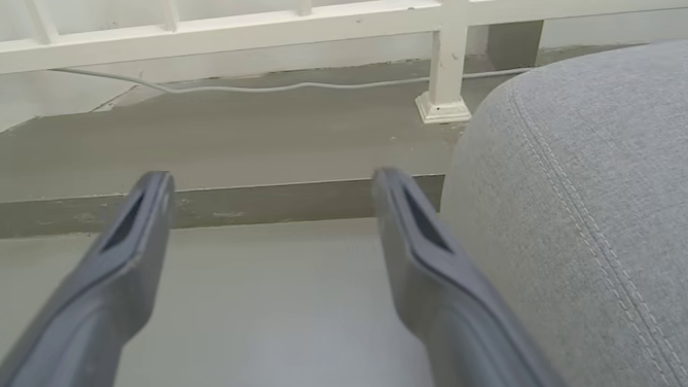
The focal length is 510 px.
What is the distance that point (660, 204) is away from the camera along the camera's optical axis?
28.7 centimetres

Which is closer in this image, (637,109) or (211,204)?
(637,109)

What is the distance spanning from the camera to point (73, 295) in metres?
0.073

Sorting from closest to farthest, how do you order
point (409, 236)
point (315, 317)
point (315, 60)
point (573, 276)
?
point (409, 236) → point (573, 276) → point (315, 317) → point (315, 60)

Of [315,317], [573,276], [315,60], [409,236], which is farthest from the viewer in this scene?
[315,60]

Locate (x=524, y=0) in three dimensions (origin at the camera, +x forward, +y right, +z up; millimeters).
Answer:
(689, 236, 254)

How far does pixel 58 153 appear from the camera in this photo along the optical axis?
2.534 ft

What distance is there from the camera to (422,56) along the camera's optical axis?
0.937 metres

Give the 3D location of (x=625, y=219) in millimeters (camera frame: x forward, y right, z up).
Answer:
(289, 144, -13)

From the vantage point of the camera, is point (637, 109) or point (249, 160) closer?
point (637, 109)

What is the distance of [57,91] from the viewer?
34.03 inches

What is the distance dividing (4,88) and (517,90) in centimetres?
84.4

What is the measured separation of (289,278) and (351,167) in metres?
0.175

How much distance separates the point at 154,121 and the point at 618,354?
29.69 inches

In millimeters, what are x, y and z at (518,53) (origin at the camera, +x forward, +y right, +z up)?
(907, 297, 242)

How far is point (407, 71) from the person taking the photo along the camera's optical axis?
2.992 ft

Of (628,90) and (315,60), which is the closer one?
(628,90)

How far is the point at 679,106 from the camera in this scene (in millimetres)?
333

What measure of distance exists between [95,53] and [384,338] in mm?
552

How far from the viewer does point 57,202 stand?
691 millimetres

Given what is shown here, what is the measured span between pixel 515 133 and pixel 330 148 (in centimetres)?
40.0

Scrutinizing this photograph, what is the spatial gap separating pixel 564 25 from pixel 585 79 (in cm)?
61.8

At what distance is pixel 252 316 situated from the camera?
2.047ft
